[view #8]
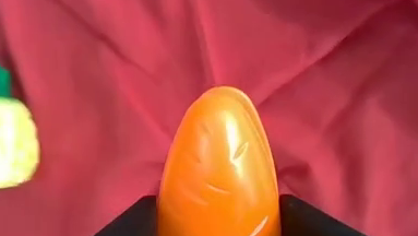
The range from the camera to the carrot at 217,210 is 8.6 centimetres.
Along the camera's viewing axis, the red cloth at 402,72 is 17.5 centimetres out.
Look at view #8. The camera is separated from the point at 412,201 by 18.4 centimetres.
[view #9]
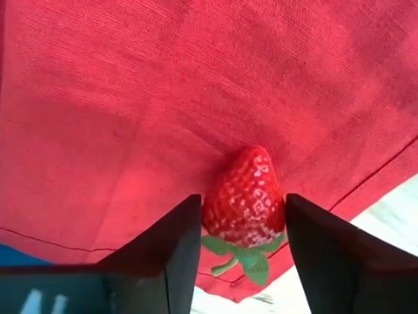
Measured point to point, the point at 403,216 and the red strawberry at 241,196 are 8.6 centimetres apart.
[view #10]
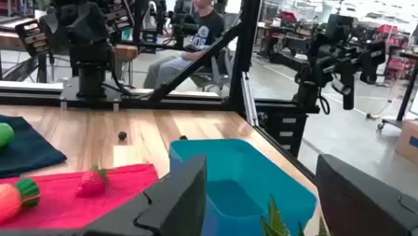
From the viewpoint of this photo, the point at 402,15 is 379.9 centimetres away.
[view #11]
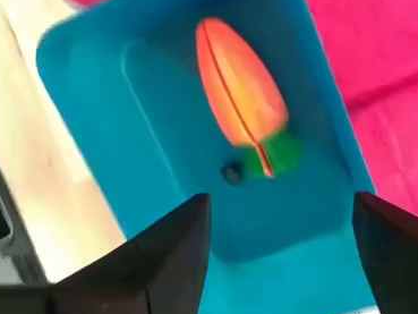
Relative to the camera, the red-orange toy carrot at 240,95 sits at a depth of 19.1 centimetres.
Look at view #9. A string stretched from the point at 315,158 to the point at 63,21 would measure 9.1 centimetres.
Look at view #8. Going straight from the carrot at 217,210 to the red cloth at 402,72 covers 13.4 centimetres.
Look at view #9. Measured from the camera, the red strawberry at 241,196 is 9.6 centimetres away.
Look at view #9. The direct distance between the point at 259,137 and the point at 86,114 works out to 5.8 centimetres.
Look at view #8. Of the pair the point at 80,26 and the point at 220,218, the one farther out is the point at 80,26.
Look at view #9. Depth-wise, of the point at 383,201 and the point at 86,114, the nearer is the point at 86,114.
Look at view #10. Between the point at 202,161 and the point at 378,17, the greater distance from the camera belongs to the point at 378,17.
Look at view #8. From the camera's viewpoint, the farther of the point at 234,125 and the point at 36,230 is the point at 36,230.
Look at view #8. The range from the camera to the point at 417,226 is 18.5 centimetres.
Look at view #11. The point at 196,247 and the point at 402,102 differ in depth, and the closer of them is the point at 196,247.
